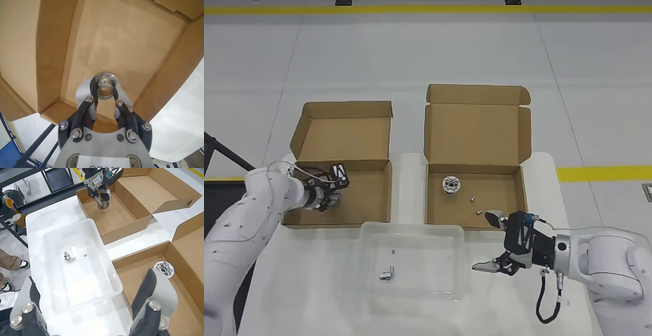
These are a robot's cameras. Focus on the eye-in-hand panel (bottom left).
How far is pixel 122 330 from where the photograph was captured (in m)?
0.313

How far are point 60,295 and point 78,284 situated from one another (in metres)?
0.073

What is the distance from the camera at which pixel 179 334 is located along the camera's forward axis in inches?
11.75

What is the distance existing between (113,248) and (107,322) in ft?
0.879

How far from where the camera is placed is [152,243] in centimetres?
45.5

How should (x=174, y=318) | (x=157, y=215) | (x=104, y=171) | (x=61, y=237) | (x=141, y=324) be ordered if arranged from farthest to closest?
1. (x=157, y=215)
2. (x=61, y=237)
3. (x=104, y=171)
4. (x=174, y=318)
5. (x=141, y=324)

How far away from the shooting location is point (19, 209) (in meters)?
0.883

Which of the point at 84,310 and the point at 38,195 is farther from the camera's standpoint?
the point at 38,195

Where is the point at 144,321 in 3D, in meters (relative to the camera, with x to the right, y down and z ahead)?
(0.027, 0.044, 0.067)

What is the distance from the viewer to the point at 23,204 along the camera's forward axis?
1.337 meters

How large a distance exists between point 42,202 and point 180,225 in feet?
3.481

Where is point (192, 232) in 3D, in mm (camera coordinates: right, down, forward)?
(281, -59, 361)

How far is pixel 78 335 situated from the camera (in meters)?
0.310

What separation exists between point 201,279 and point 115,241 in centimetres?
30.3

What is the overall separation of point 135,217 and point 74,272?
368 mm

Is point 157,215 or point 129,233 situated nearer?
point 129,233

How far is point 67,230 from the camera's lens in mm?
446

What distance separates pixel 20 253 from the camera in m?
1.279

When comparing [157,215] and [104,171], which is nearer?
[104,171]

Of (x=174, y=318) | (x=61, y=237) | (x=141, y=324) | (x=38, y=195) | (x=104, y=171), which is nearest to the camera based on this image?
(x=141, y=324)

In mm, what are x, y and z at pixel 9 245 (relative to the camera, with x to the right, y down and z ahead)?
(-1195, -83, 1352)

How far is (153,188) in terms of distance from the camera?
0.577 meters

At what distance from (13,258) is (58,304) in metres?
1.082
